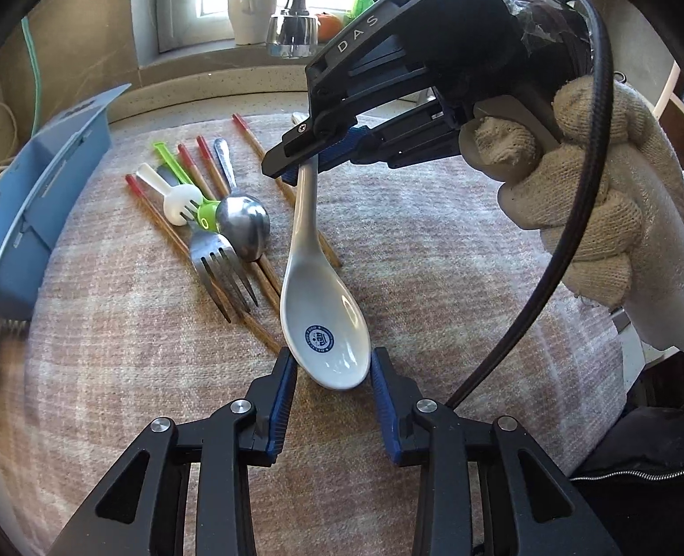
Of the green utensil located at (184, 176) and the metal spoon located at (244, 225), the more distant from the viewpoint is the green utensil.
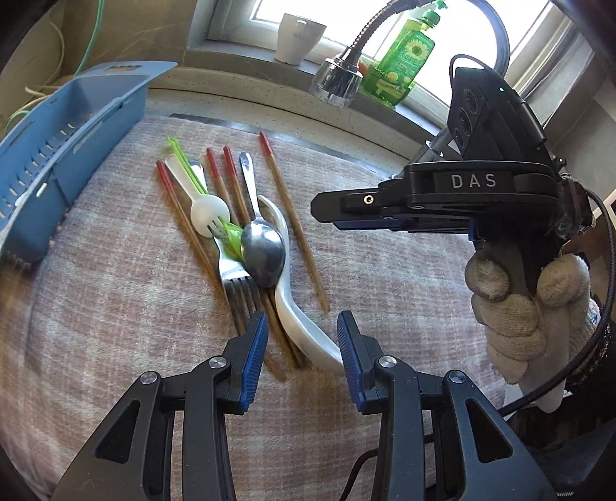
Of the ceramic spoon located at (292, 320) and the green plastic utensil located at (184, 165), the more distant from the viewpoint is the green plastic utensil.
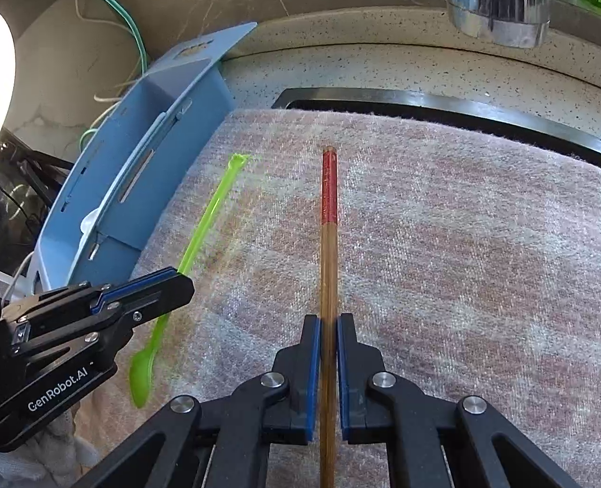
Of the surface at (84, 204) and the single red-tipped chopstick located at (330, 222), the more distant from the viewpoint is the surface at (84, 204).
